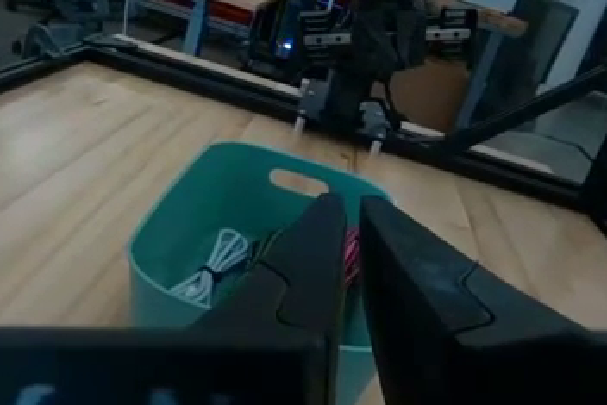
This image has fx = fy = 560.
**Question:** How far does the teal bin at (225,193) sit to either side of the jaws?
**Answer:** left by 7.5 centimetres

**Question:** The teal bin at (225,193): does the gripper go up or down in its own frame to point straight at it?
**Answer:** down

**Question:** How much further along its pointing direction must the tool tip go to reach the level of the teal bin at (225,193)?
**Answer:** about 29.3 centimetres

